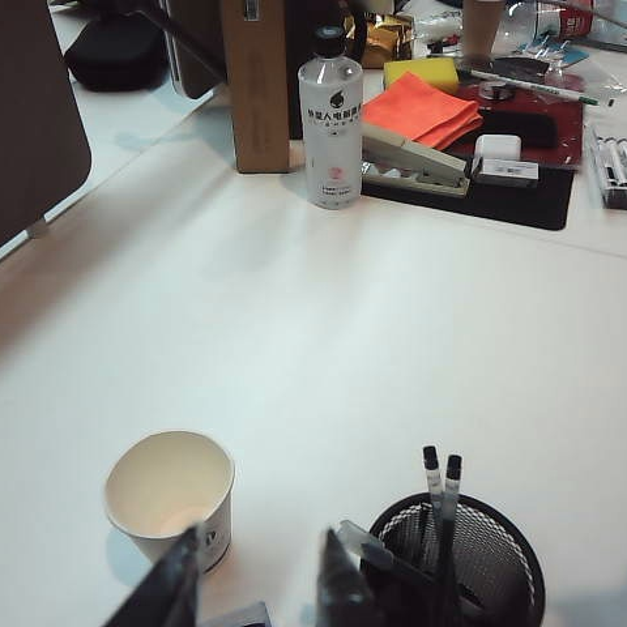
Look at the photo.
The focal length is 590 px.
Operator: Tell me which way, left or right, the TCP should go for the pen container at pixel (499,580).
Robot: Right.
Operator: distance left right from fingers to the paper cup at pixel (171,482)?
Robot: Left by 8.3 cm.
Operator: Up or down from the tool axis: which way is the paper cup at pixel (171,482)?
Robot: Down.
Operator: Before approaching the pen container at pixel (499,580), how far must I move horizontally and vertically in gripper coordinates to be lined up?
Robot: Right by 10.7 cm, down by 20.6 cm.
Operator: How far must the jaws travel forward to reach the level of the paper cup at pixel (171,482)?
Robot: 20.6 cm.
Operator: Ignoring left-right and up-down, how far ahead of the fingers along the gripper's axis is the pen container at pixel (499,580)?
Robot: 15.2 cm.
